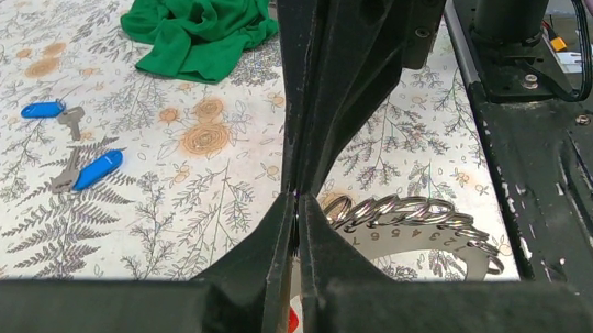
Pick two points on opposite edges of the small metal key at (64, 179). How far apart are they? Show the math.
Actual span: about 3.5 cm
Edges: (54, 193), (78, 161)
Span in the image = sqrt((78 - 54)^2 + (193 - 161)^2) = 40 px
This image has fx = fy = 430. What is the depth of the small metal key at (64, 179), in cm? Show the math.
Depth = focal length * actual span / span in the image = 430 * 3.5 / 40 = 37.6 cm
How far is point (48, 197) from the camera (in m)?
0.350
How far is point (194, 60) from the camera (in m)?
0.460
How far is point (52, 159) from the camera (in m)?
0.383
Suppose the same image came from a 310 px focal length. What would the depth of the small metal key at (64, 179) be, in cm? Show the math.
Depth = focal length * actual span / span in the image = 310 * 3.5 / 40 = 27.1 cm
